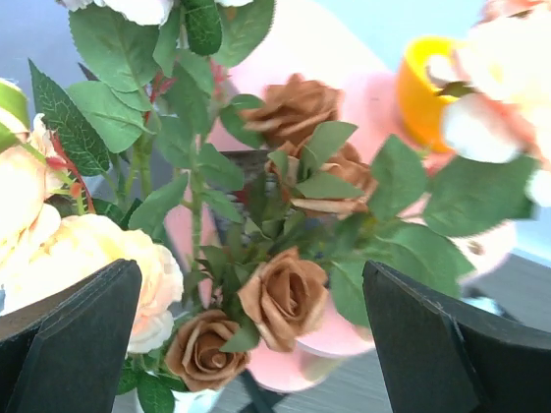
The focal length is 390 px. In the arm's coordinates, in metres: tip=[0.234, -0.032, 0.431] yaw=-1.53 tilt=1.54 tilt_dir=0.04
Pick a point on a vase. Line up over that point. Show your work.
Vase: pixel (193, 406)
Going straight down, the gripper lands at: (214, 348)
Gap right in the picture ≈ 0.006 m (as if seen from straight overhead; perspective puts the point's pixel left of the landing spot)
Gap up in the picture ≈ -0.002 m
Picture right, in the arm's axes = (cos(yaw), sin(yaw)) = (cos(-1.53), sin(-1.53)) = (0.041, -0.999)
Picture up, in the arm's axes = (-sin(yaw), cos(yaw)) = (0.999, 0.041)
Move = gap right × picture right + gap up × picture up = 0.006 × (0.041, -0.999) + (-0.002) × (0.999, 0.041) = (-0.002, -0.006) m
Goal = tip + move = (0.234, -0.032) + (-0.002, -0.006) = (0.232, -0.038) m
Length of the move = √((-0.002)² + (-0.006)²) = 0.006 m
Lined up before moving (within 0.02 m)? 0.006 < 0.02, so yes
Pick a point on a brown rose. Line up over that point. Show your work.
Brown rose: pixel (283, 296)
Going straight down, the gripper lands at: (214, 348)
Gap right in the picture ≈ 0.029 m
Gap up in the picture ≈ 0.016 m
Picture right, in the arm's axes = (cos(yaw), sin(yaw)) = (cos(-1.53), sin(-1.53)) = (0.041, -0.999)
Picture up, in the arm's axes = (-sin(yaw), cos(yaw)) = (0.999, 0.041)
Move = gap right × picture right + gap up × picture up = 0.029 × (0.041, -0.999) + 0.016 × (0.999, 0.041) = (0.017, -0.028) m
Goal = tip + move = (0.234, -0.032) + (0.017, -0.028) = (0.251, -0.060) m
Length of the move = √(0.017² + (-0.028)²) = 0.033 m
Lined up before moving (within 0.02 m)? 0.033 ≥ 0.02, so no
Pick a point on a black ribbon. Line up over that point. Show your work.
Black ribbon: pixel (259, 411)
Going straight down, the gripper lands at: (214, 348)
Gap right in the picture ≈ 0.114 m
Gap up in the picture ≈ 0.039 m (as if seen from straight overhead; perspective puts the point's pixel below the landing spot)
Picture right, in the arm's axes = (cos(yaw), sin(yaw)) = (cos(-1.53), sin(-1.53)) = (0.041, -0.999)
Picture up, in the arm's axes = (-sin(yaw), cos(yaw)) = (0.999, 0.041)
Move = gap right × picture right + gap up × picture up = 0.114 × (0.041, -0.999) + 0.039 × (0.999, 0.041) = (0.044, -0.112) m
Goal = tip + move = (0.234, -0.032) + (0.044, -0.112) = (0.278, -0.144) m
Length of the move = √(0.044² + (-0.112)²) = 0.120 m
Lined up before moving (within 0.02 m)? 0.120 ≥ 0.02, so no
